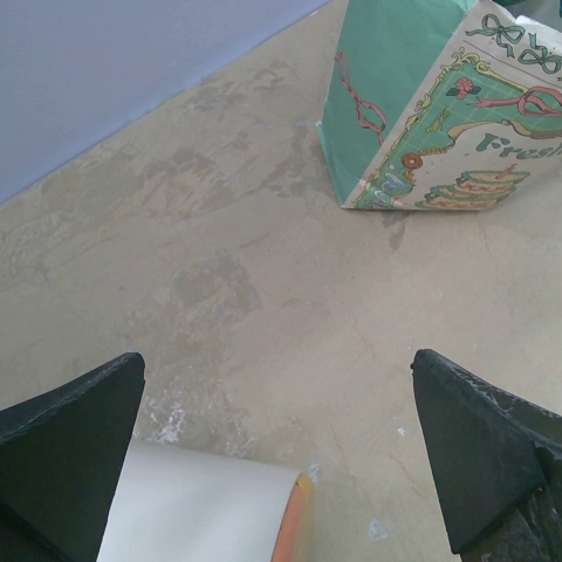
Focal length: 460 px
Operator: What is the projected distance from the fingertips to the bag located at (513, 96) along the approach direction? No need to be exact.
Robot: Approximately 219 millimetres.
Operator: Sideways adjustment for the bag? No need to be exact.
Robot: 154 millimetres right.
